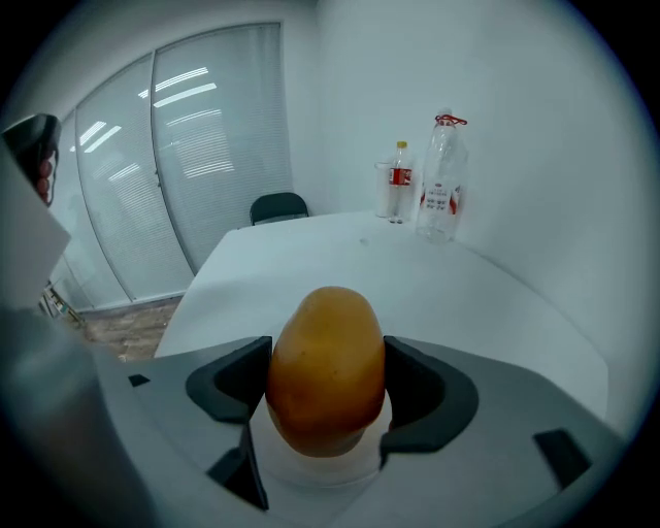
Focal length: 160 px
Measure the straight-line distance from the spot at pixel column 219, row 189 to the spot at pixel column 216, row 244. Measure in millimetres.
517 mm
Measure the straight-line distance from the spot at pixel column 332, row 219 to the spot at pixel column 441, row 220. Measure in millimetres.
342 mm
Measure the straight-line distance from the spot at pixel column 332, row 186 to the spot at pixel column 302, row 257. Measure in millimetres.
983 mm
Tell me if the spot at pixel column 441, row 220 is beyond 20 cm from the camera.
Yep
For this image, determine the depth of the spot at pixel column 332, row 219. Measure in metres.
0.538 m
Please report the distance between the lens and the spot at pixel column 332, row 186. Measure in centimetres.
111.7 cm
